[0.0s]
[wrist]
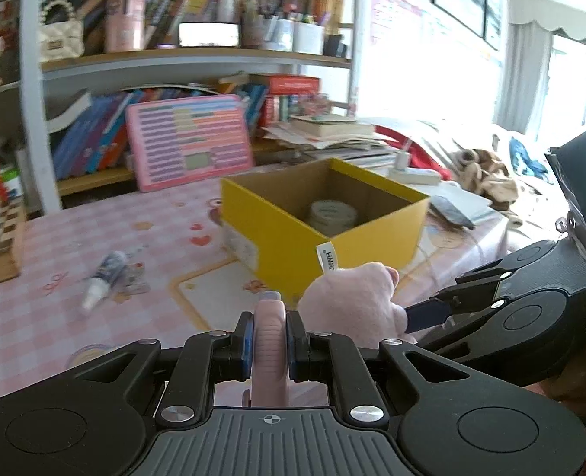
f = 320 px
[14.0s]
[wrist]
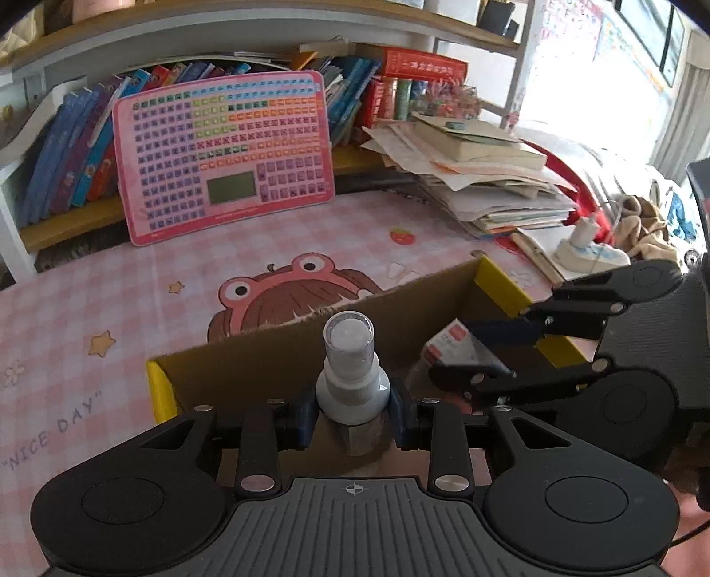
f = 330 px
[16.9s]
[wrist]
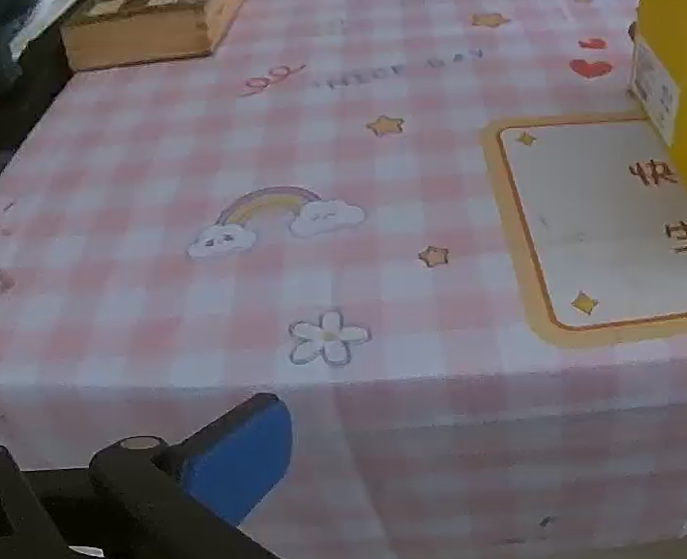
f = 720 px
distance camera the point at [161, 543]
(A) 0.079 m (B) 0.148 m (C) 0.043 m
A
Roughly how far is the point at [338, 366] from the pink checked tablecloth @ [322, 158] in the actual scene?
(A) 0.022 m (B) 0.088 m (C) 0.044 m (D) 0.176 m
D
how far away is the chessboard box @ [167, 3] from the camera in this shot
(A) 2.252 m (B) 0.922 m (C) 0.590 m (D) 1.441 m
C
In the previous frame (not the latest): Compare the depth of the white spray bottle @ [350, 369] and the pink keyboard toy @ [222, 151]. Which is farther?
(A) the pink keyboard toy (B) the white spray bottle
A
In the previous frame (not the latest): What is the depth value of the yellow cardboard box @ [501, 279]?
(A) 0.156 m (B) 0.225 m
B
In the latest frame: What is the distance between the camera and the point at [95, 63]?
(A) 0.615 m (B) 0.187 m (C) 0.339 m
A
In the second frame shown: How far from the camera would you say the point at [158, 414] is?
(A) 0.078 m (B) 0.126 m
B
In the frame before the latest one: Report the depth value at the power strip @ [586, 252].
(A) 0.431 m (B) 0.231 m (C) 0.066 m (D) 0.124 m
A
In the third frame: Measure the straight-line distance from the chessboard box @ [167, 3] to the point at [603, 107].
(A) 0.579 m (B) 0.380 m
B
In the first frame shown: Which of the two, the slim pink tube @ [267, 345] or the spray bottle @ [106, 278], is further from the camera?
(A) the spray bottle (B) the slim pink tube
A
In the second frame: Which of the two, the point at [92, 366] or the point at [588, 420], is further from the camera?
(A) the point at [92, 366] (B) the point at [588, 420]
A
